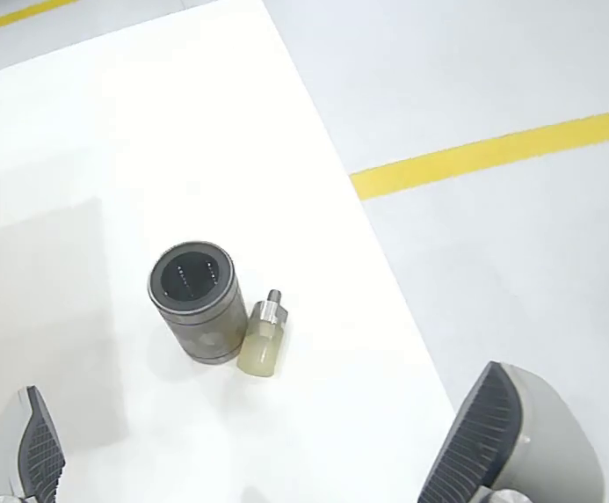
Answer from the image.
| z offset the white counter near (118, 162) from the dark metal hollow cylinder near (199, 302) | 17.3 centimeters |
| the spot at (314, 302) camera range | 30.7 centimeters |
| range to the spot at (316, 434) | 25.2 centimeters |
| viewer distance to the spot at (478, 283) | 107.6 centimeters |
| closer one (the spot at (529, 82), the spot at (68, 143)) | the spot at (68, 143) |
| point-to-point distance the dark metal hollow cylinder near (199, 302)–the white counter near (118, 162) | 23.9 centimeters |
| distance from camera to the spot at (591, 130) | 136.7 centimeters |
